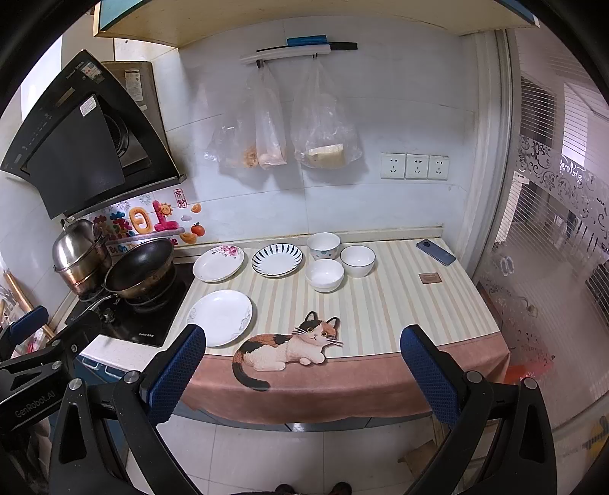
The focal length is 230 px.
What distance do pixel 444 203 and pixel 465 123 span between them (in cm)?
33.5

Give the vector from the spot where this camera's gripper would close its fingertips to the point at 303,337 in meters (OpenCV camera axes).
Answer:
(-0.001, 0.166, 0.463)

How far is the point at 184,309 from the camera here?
2.312 feet

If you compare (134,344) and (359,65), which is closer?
(359,65)

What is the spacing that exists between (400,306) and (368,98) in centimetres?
63.0

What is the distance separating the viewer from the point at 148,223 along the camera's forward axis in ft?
2.852

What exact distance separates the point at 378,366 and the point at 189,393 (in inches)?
20.22

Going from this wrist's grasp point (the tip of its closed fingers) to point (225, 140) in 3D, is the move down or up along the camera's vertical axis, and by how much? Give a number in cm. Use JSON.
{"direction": "up", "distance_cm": 38.3}

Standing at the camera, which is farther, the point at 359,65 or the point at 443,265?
the point at 443,265

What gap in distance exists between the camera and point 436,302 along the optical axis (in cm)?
61.7

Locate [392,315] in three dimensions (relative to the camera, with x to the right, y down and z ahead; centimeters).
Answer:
(24.8, 15.7, 61.0)

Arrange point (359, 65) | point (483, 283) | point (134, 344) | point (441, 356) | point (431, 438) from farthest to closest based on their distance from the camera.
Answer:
point (431, 438) > point (483, 283) > point (134, 344) > point (359, 65) > point (441, 356)

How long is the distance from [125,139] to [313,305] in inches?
31.76

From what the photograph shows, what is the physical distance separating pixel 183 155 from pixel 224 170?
16.8 cm

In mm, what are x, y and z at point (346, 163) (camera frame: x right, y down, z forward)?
(129, -282, 653)

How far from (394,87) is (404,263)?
1.949 feet

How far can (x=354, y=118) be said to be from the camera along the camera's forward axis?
622mm

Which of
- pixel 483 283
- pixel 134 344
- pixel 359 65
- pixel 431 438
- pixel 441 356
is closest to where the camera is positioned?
pixel 441 356

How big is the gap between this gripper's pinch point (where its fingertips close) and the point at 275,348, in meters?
0.488

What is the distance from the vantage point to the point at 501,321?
0.574 metres

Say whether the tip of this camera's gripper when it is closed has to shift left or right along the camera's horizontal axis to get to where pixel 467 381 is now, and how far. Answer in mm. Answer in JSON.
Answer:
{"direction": "right", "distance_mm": 61}

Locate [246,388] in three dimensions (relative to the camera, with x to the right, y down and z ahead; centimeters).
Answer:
(-13.4, 30.4, 48.6)

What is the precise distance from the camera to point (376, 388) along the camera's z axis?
18.13 inches

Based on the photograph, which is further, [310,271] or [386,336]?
[310,271]

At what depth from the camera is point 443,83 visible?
0.500m

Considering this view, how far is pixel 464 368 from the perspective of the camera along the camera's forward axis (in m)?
0.439

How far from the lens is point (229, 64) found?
0.506 metres
